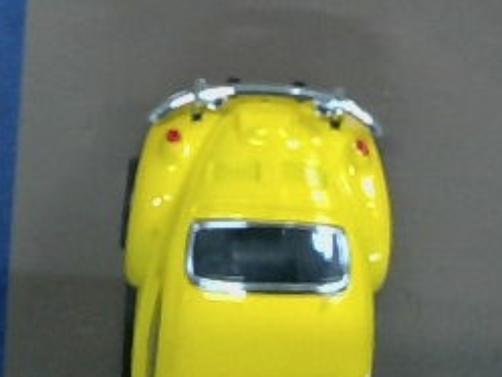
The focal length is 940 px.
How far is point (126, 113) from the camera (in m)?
0.175
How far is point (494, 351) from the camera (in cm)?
19.0
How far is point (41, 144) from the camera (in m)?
0.175
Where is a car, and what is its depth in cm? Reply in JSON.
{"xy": [259, 204], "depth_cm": 14.7}
